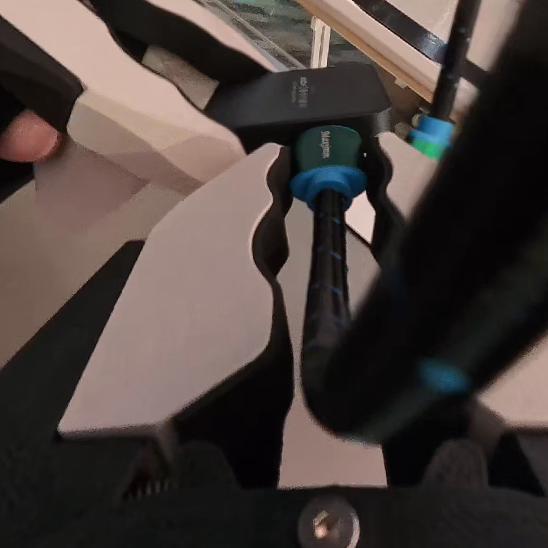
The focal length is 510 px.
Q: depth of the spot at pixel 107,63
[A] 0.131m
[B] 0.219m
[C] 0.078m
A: [A] 0.131m
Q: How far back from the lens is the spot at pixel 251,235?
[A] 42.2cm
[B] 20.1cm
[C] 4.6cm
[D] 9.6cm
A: [D] 9.6cm
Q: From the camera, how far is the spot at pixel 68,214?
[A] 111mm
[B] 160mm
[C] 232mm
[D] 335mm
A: [B] 160mm
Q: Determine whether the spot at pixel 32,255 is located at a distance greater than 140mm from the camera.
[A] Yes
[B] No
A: [A] Yes
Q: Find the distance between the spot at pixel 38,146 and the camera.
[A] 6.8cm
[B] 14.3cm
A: [B] 14.3cm
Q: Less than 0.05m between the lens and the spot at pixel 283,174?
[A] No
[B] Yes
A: [A] No
